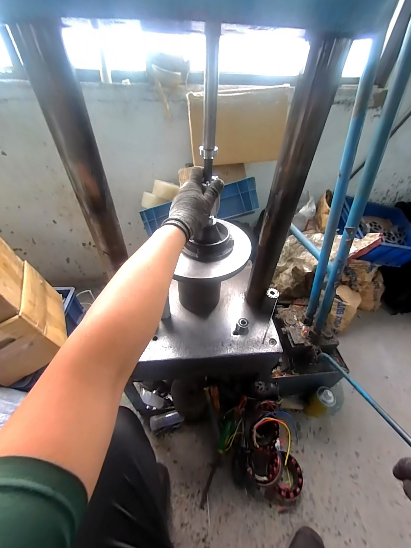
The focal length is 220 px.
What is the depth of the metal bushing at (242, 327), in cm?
62.1
